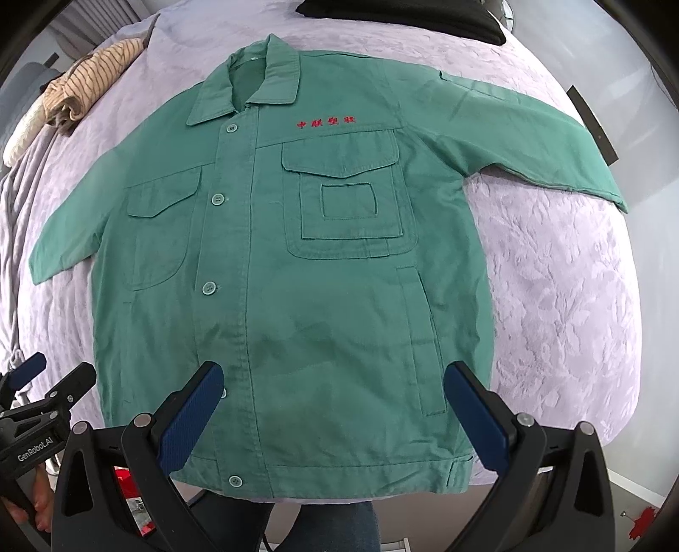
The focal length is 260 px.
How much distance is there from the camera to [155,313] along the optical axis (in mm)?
222

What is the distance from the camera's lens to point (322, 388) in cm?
19.9

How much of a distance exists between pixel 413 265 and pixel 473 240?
60 mm

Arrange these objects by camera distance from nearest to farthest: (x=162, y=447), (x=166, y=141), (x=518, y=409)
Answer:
(x=162, y=447) → (x=518, y=409) → (x=166, y=141)

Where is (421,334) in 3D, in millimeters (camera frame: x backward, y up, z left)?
(-203, -37, -69)

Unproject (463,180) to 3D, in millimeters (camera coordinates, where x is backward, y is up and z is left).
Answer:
(-217, 104, -122)

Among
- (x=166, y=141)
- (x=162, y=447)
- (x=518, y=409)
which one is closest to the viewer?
(x=162, y=447)

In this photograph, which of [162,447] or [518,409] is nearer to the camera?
[162,447]

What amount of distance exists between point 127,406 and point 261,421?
6.76 inches

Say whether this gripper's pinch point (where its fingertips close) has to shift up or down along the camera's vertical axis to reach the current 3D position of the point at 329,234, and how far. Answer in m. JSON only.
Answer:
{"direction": "up", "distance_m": 0.082}

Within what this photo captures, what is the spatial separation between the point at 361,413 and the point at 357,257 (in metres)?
0.129

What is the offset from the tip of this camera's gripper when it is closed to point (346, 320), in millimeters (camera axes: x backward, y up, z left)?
(-80, 11, -7)

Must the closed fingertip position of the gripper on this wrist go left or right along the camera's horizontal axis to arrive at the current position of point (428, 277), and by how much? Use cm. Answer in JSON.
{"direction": "right", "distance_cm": 7.5}

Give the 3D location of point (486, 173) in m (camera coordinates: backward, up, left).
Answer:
(-0.219, 0.118, -0.155)

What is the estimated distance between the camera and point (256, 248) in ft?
0.732

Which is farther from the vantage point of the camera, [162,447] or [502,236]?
[502,236]

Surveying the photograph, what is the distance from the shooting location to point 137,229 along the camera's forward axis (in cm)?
24.3

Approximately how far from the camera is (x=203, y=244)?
229 mm

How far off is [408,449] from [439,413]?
0.042 metres

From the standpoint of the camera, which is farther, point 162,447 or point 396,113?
point 396,113

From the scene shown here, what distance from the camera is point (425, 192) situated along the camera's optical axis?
0.216 metres

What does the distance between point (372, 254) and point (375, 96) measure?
186 mm

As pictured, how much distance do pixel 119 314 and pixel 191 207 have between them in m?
0.154

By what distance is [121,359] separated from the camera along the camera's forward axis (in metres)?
0.217

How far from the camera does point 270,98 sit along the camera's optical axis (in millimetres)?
249

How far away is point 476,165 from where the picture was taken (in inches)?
8.30

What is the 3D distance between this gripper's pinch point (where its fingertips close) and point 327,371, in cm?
7.8
